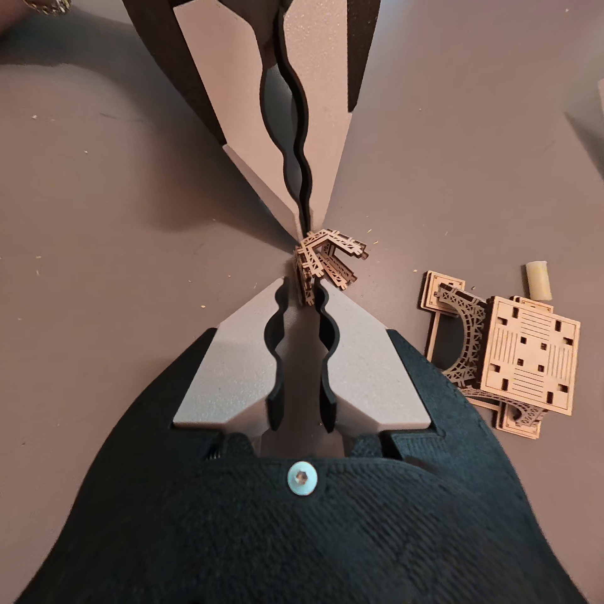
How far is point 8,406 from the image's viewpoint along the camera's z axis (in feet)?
0.46

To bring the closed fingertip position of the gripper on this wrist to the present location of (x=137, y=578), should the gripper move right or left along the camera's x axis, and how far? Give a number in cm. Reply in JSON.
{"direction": "left", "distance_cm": 2.5}

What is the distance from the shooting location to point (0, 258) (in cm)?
15.2

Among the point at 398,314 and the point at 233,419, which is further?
the point at 398,314

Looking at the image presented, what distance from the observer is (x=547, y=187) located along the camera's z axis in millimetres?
179

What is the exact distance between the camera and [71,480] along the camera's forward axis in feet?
0.45

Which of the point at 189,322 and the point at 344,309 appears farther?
the point at 189,322

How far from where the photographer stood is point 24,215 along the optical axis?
6.15 inches

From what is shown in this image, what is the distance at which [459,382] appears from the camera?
13.2 centimetres

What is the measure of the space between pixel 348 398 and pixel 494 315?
10.1 centimetres

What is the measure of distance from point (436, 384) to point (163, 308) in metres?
0.15

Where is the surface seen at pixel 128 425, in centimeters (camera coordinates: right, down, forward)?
(-4.3, 3.0, 6.2)

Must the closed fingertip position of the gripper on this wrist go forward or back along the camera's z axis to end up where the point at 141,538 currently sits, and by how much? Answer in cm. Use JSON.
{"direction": "back", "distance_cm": 11.1}

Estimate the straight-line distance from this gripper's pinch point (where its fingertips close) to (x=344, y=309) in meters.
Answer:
0.05

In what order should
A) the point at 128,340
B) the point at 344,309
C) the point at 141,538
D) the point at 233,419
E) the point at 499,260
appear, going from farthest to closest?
the point at 499,260, the point at 128,340, the point at 344,309, the point at 233,419, the point at 141,538

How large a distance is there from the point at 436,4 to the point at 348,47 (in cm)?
18.4

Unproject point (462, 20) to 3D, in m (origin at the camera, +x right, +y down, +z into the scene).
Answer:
(0.124, -0.218, 0.197)

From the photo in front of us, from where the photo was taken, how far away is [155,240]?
0.522 feet

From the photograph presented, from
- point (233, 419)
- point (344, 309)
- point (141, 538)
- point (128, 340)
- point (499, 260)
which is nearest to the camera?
point (141, 538)

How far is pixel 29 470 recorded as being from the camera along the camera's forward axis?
0.448ft

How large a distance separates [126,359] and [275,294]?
0.340ft

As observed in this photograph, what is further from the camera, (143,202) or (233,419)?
(143,202)

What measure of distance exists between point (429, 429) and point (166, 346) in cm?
14.2

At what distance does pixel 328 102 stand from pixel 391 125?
9.7cm

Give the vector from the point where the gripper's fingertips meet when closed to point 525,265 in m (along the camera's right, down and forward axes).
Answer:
(0.150, -0.010, 0.017)

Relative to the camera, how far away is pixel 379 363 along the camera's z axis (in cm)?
8.0

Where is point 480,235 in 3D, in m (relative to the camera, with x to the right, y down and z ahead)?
(0.121, -0.045, 0.172)
